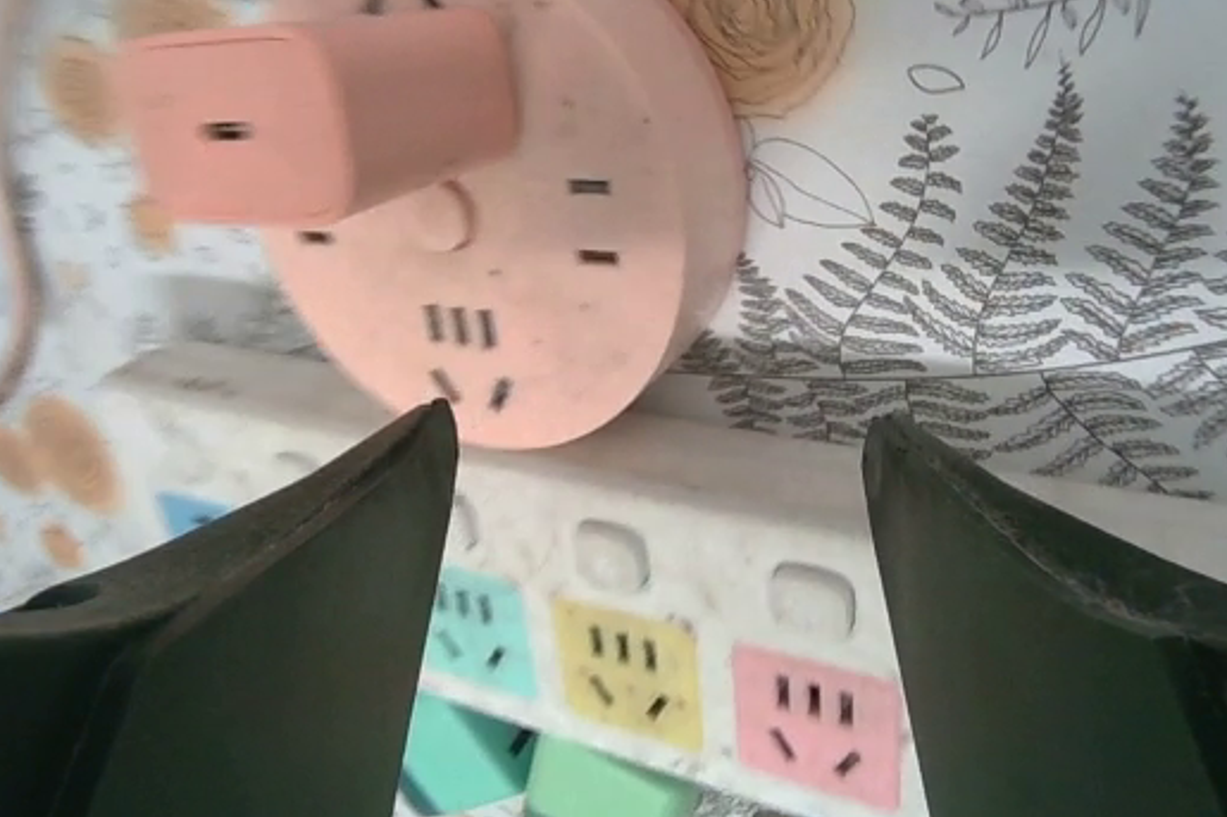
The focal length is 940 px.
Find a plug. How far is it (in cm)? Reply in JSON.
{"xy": [291, 122], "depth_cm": 12.5}
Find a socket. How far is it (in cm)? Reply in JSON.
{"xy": [630, 665], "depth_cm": 20.0}
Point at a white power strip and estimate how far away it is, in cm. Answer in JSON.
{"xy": [720, 534], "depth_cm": 17.5}
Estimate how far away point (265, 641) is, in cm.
8.0
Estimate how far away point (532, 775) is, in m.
0.24
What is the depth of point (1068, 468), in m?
0.17
